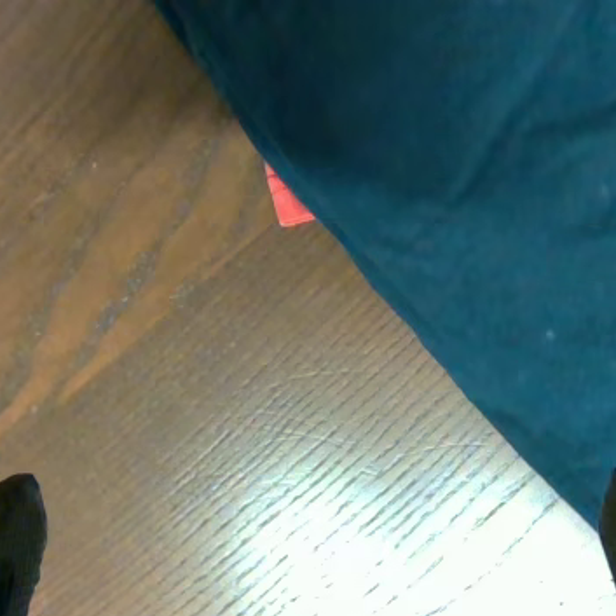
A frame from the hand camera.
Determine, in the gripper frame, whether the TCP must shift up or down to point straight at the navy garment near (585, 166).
up

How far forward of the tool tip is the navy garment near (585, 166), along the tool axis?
about 13.4 centimetres

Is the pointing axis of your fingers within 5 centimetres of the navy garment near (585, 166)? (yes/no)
no

